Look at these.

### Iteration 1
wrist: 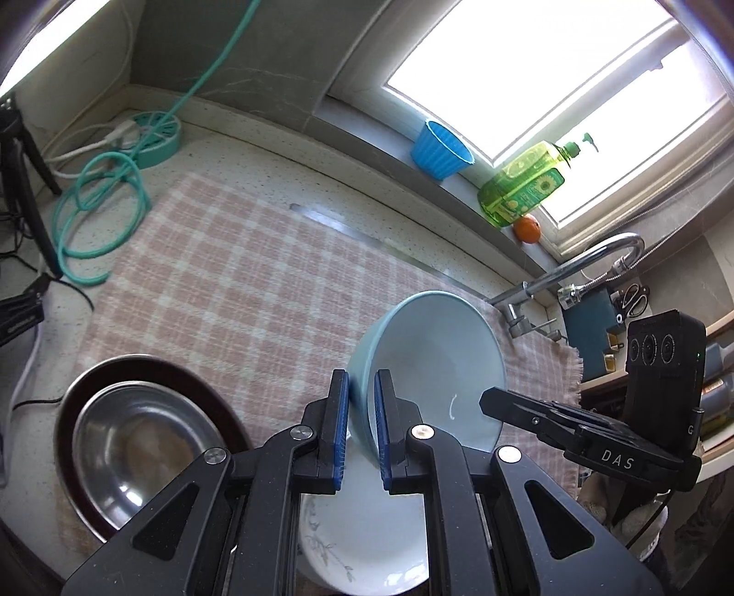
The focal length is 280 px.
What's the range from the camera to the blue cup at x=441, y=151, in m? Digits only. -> 0.39
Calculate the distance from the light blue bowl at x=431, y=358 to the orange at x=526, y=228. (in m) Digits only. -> 0.52
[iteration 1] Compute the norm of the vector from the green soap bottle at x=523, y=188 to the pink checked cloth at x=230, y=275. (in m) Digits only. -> 0.50

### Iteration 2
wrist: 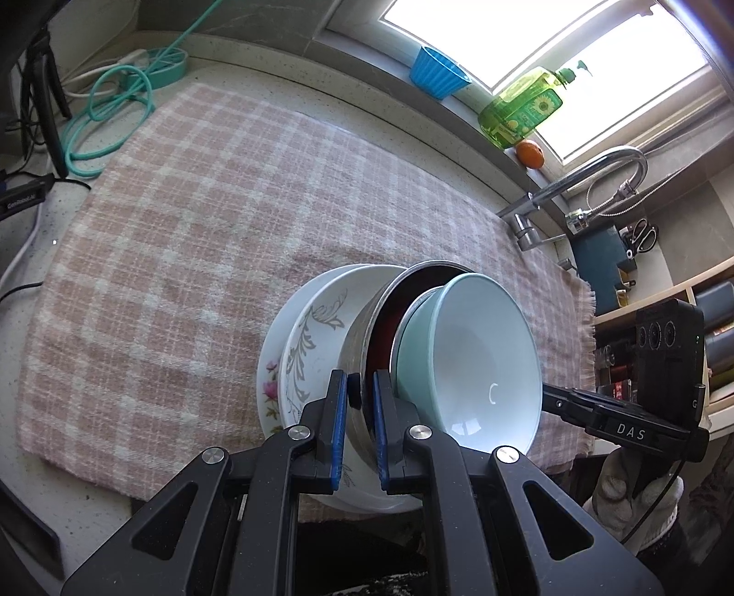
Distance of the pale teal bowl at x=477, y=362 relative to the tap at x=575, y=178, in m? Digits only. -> 0.40
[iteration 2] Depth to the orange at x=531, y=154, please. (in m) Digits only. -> 0.48
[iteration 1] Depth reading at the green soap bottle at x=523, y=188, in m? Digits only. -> 0.43
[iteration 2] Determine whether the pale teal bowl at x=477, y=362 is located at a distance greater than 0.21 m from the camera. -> no
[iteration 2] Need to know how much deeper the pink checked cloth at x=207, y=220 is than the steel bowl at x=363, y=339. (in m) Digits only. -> 0.08
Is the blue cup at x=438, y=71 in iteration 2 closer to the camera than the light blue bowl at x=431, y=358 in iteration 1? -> no
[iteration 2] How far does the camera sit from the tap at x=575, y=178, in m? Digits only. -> 0.32
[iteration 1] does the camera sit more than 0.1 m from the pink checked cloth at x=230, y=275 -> yes
